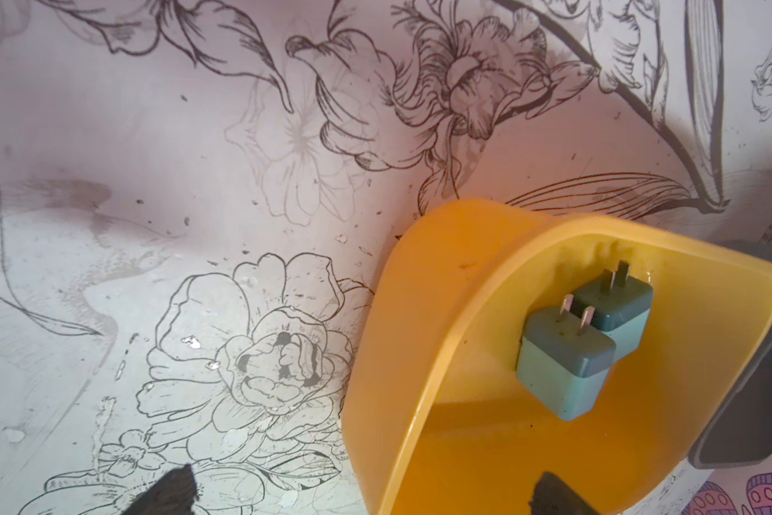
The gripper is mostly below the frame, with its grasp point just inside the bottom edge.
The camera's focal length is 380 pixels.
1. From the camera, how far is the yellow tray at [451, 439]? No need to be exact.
About 233 millimetres.
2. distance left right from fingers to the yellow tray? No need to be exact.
53 millimetres right.
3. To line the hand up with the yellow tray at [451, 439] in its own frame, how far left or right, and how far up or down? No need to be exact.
53 millimetres right, 99 millimetres down.
